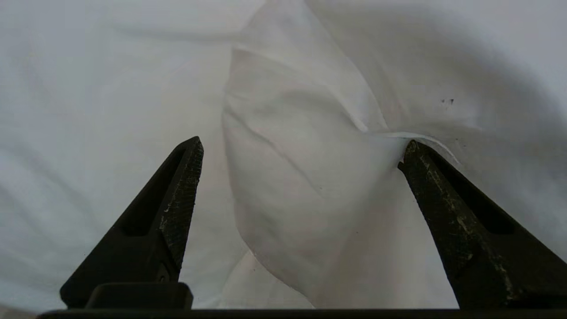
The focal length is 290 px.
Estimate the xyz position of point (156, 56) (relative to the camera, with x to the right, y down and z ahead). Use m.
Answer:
(-0.088, -0.072, 0.198)

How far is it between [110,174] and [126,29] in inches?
3.95

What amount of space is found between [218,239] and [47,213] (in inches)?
4.58

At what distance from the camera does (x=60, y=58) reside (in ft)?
0.615

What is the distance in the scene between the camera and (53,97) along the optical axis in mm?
187

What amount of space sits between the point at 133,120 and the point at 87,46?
0.186 feet

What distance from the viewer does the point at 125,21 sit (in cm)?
19.7

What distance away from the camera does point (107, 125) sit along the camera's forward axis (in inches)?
7.60

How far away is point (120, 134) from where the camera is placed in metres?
0.194

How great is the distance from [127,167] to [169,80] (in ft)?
0.218

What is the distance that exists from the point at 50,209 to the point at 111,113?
0.077 metres

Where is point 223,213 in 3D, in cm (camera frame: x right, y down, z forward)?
(-4.3, 3.8, 20.4)

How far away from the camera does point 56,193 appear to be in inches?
7.51

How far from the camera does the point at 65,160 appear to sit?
0.189 m

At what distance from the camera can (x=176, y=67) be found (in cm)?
19.9

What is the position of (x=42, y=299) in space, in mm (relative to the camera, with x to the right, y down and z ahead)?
(-202, 117, 240)

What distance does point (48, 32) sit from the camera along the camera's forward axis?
0.610 feet
